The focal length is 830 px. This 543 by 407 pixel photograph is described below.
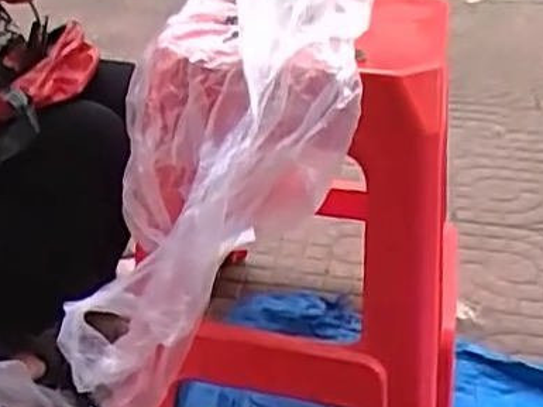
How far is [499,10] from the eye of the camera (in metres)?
2.49

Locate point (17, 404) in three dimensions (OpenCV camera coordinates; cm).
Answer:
(-31.3, 24.8, 102.0)

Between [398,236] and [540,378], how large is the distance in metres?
0.38

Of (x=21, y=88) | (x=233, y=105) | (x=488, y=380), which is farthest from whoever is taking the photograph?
(x=488, y=380)

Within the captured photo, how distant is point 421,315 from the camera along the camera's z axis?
0.99 metres

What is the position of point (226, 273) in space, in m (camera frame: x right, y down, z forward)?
(-0.073, 0.112, 1.341)

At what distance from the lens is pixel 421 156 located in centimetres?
81.5

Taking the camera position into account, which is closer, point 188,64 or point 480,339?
point 188,64

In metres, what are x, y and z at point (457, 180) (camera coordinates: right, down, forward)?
(0.356, -0.046, 1.617)

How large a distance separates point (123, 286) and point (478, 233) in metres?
0.85

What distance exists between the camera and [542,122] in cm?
192.1

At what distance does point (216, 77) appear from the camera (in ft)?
2.69

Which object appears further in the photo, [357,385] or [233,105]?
[357,385]

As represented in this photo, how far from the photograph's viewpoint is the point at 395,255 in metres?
0.95

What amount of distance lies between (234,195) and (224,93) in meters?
0.10

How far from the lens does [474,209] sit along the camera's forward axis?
5.150 ft

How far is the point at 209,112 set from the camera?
32.82 inches

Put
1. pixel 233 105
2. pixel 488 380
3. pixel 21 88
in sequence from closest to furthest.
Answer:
pixel 233 105, pixel 21 88, pixel 488 380

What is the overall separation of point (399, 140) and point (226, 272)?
23.50 inches

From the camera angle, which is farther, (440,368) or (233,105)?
(440,368)

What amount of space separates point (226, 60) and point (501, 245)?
0.85 meters

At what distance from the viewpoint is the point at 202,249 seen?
83.6 cm

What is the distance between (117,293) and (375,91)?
333 millimetres
